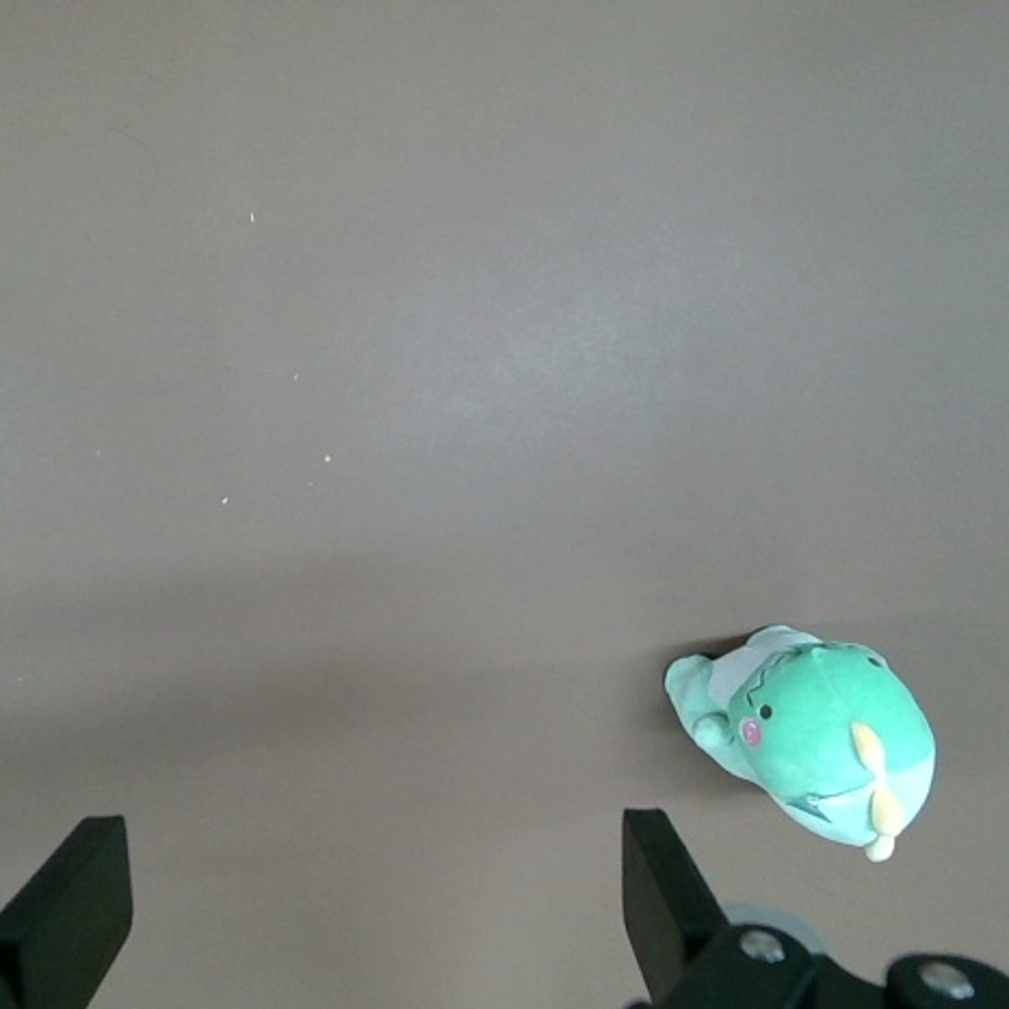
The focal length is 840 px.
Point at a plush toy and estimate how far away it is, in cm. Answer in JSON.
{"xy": [808, 715], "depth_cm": 45.1}
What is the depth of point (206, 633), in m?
0.620
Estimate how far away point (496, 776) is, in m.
0.630
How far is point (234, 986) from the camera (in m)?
0.646
